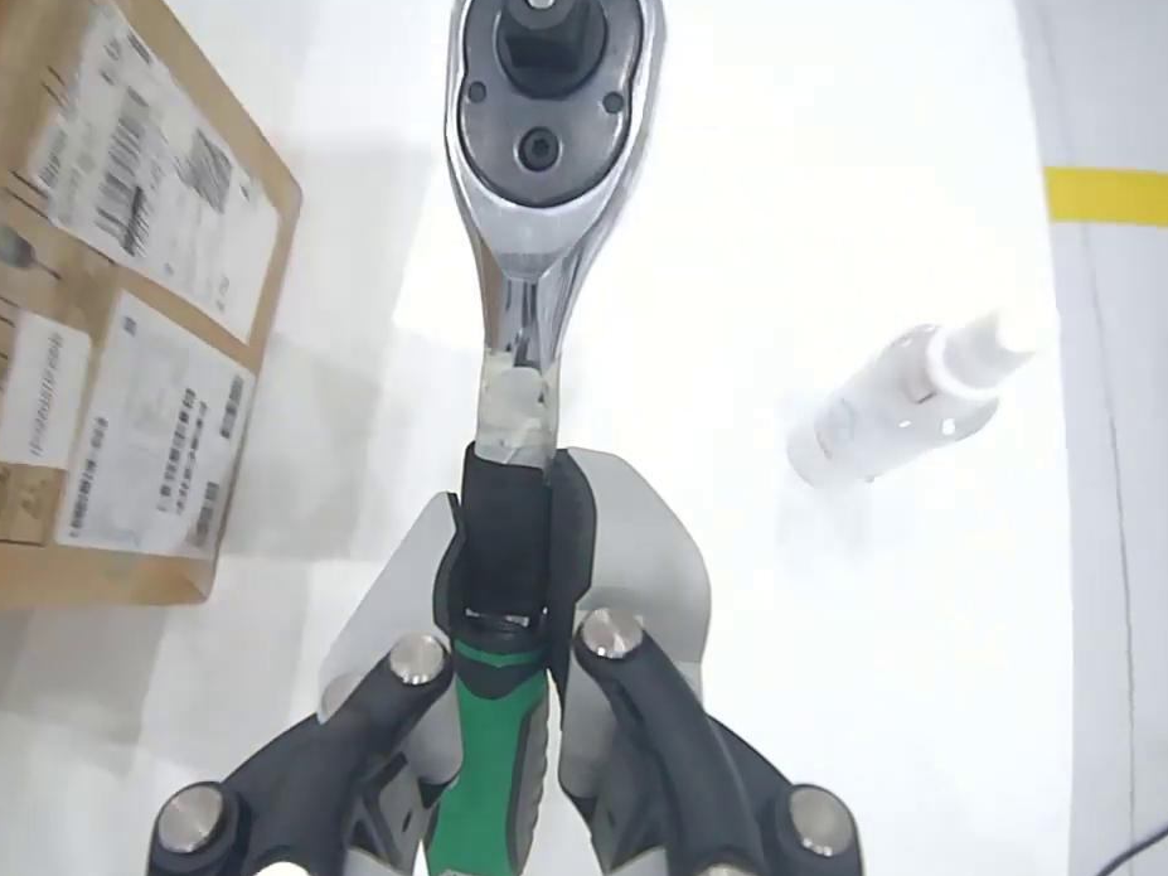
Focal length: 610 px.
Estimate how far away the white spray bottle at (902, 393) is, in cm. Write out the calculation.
Real size ≈ 3.8 cm
Edge pixels: (872, 358), (947, 445)
Size in the image = √((947 − 872)² + (445 − 358)²) = 115 px
Depth = focal length × real size ÷ size in the image = 610 × 3.8 ÷ 115 = 20.2 cm
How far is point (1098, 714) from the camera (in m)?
0.779
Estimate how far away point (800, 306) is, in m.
0.294
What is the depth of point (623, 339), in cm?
30.3
